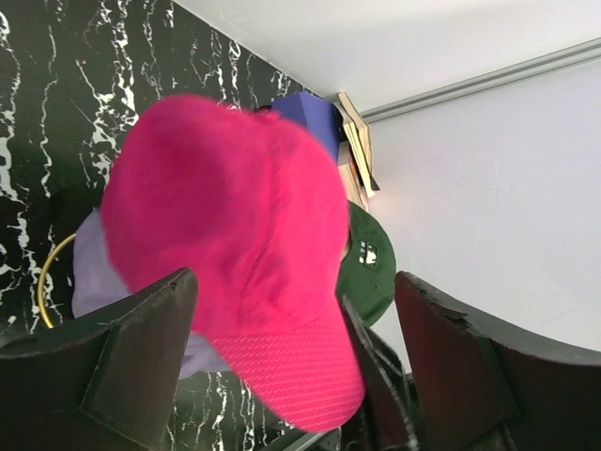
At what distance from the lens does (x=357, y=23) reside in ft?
2.067

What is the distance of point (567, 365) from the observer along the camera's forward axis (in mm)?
53

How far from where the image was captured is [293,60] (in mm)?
729

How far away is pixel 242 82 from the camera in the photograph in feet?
2.156

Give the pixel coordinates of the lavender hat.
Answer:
[92,272]

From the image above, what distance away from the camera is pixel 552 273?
2.478 feet

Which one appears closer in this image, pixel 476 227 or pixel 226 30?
pixel 226 30

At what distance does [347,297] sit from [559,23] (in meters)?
0.669

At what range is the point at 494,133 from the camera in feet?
2.720

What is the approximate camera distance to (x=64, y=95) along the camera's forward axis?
1.329 feet

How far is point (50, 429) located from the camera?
6.5 cm

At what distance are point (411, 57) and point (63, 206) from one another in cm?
68.1

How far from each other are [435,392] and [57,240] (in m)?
0.410

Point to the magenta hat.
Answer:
(235, 225)

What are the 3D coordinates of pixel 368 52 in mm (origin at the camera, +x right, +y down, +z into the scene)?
(131, -347, 716)

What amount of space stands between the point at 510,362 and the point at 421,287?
2.19 inches

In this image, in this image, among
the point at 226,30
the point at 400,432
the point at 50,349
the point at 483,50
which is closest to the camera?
the point at 50,349

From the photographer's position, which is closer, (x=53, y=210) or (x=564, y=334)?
(x=53, y=210)

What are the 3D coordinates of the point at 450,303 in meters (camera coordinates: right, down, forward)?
(0.042, 0.021, 0.103)
